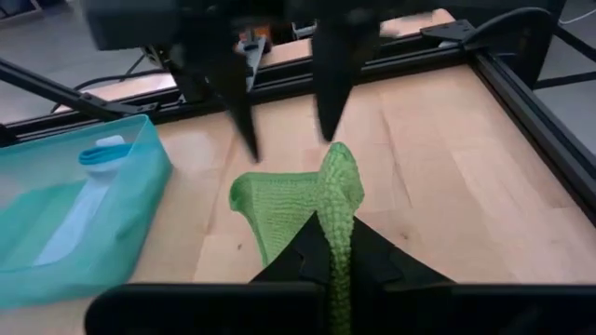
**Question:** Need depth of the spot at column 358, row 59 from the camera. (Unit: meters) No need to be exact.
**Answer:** 0.18 meters

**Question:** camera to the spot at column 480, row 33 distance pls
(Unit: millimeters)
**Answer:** 347 millimeters

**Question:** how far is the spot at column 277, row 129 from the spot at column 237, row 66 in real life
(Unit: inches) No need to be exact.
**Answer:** 8 inches

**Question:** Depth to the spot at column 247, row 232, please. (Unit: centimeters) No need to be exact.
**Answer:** 27 centimeters

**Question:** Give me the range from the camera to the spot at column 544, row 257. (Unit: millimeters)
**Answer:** 200 millimeters

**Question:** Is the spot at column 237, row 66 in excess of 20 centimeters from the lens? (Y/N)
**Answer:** N

